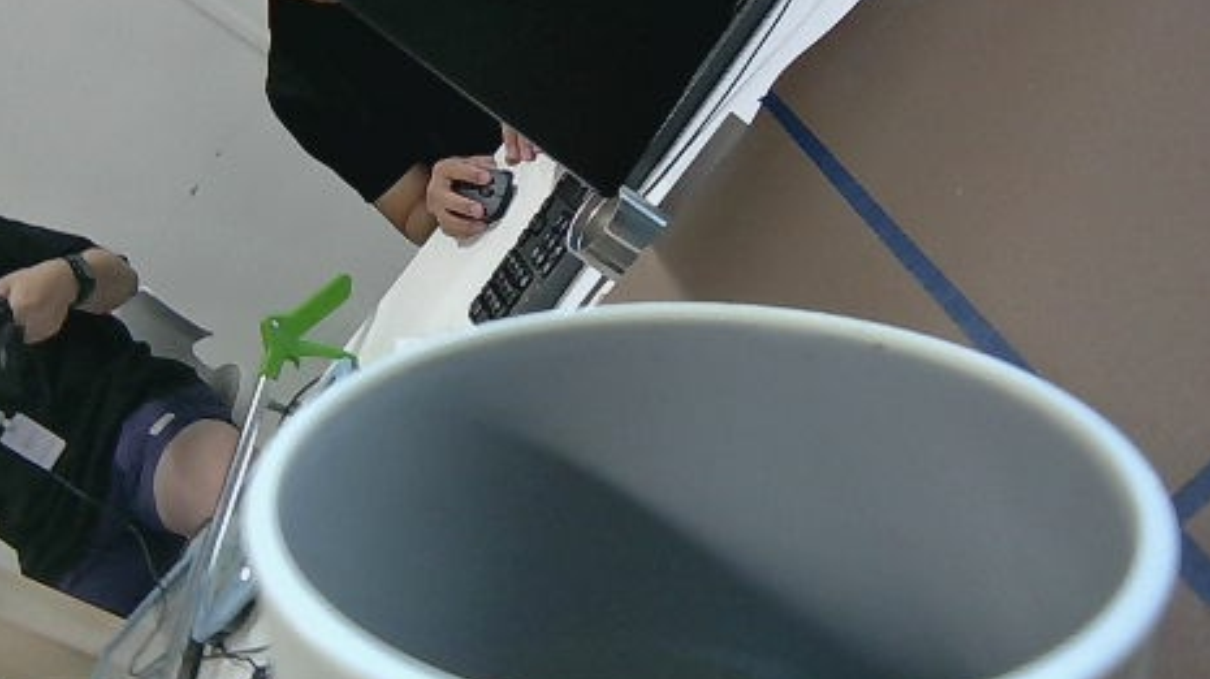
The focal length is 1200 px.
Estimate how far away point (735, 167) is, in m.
0.72
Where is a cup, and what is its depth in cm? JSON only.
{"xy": [706, 612], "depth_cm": 15.6}
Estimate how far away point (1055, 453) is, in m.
0.13
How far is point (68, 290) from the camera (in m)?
1.83
